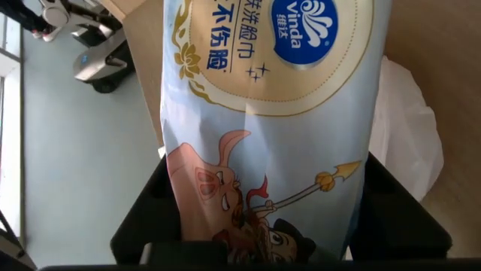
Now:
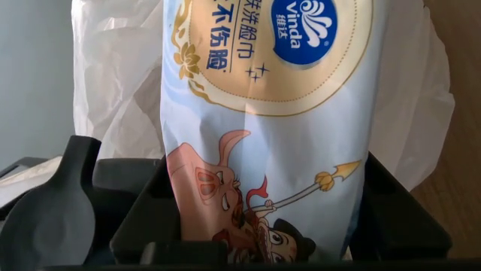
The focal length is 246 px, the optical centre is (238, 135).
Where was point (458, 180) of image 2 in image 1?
[474, 170]
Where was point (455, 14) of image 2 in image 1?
[417, 33]
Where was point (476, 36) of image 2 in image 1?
[442, 44]
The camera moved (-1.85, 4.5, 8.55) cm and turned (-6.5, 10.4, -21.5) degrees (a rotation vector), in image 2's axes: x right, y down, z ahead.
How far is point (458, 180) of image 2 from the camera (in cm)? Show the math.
Match in image 1: (474, 170)
Lens distortion: small
With the camera's turn undone = (474, 170) rotated by (6.5, -10.4, 21.5) degrees = (378, 203)
Parallax in x = 378 - 458 = -80 px
Pixels from centre = 378 - 238 = 140 px
Depth = (focal length * move right - pixels from centre * move ahead) / parallax = (246 * (-1.85) - 140 * 8.55) / (-80) = (-455.1 - 1197) / (-80) = -1652.1 / (-80) = 20.7 cm
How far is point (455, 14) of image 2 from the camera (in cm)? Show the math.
Match in image 1: (417, 33)
Lens distortion: small
With the camera's turn undone = (417, 33) rotated by (6.5, -10.4, 21.5) degrees = (388, 74)
Parallax in x = 388 - 455 = -67 px
Pixels from centre = 388 - 238 = 150 px
Depth = (focal length * move right - pixels from centre * move ahead) / parallax = (246 * (-1.85) - 150 * 8.55) / (-67) = (-455.1 - 1282.5) / (-67) = -1737.6 / (-67) = 25.9 cm
